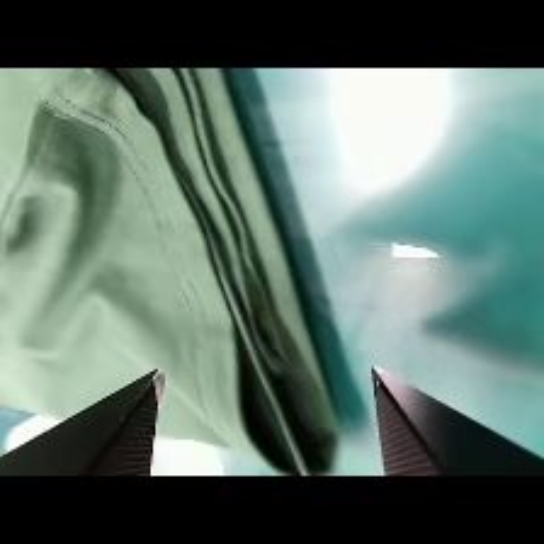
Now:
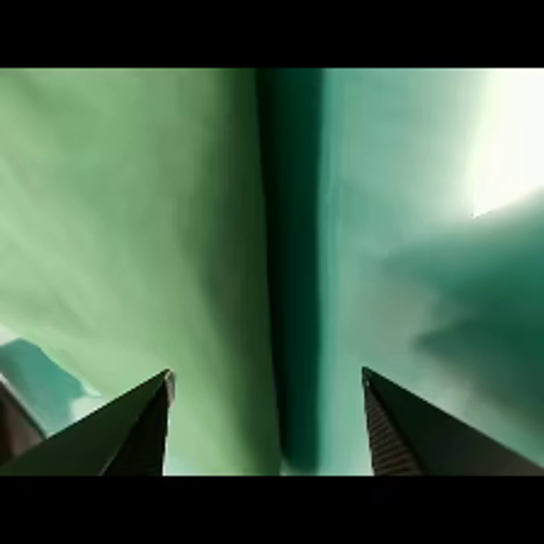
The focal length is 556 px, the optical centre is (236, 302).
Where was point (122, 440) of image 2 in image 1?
on the gripper
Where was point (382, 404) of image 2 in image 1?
on the gripper
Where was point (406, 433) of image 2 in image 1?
on the gripper
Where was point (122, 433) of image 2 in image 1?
on the gripper
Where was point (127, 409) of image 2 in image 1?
on the gripper
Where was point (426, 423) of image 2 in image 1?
on the gripper
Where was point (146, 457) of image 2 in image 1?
on the gripper
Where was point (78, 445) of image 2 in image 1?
on the gripper
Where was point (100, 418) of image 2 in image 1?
on the gripper
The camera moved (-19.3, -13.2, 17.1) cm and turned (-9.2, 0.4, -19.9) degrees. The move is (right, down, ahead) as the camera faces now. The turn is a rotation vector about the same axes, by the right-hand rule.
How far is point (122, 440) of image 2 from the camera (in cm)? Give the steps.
In image 1: it moves with the camera, so can't triangulate
Estimated depth ≈ 12.4 cm
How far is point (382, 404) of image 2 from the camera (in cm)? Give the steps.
In image 1: it moves with the camera, so can't triangulate
Estimated depth ≈ 14.0 cm
